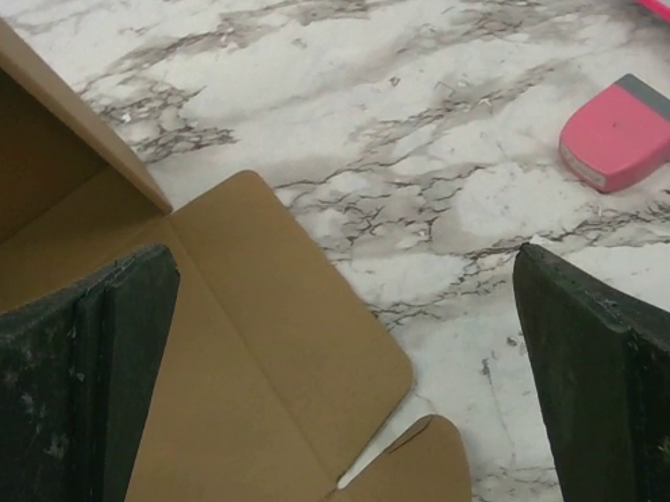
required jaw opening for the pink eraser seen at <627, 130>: 2.2 in
